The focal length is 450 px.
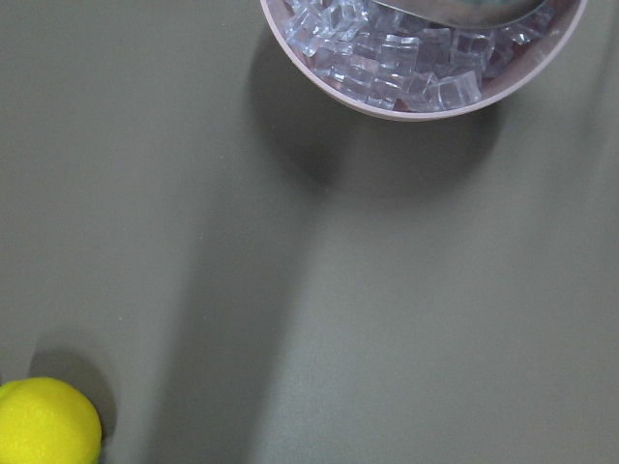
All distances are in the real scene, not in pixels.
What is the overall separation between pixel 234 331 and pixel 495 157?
253 millimetres

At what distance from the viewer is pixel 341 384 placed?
0.364 m

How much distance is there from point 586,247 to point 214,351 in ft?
1.016

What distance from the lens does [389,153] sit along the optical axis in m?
0.359

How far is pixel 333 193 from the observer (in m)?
0.362

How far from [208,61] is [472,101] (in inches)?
8.27

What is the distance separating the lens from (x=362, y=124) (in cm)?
36.0

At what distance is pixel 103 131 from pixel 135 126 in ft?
0.091

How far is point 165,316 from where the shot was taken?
14.64 inches

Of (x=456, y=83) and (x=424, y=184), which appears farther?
(x=424, y=184)

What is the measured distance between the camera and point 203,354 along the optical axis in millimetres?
371

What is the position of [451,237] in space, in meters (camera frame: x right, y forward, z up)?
(0.112, 0.357, -0.005)

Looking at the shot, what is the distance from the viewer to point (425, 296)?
359 millimetres

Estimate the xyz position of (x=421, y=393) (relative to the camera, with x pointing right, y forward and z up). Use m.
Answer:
(0.089, 0.361, -0.132)

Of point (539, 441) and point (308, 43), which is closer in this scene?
point (308, 43)

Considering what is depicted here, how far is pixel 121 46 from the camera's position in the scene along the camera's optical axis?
370 mm

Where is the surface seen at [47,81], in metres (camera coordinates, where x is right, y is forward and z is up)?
(-0.220, 0.374, 0.125)

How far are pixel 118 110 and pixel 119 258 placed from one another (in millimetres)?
123

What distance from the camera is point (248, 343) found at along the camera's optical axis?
1.209ft

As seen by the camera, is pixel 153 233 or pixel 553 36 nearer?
pixel 553 36

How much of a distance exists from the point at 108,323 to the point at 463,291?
29.3cm
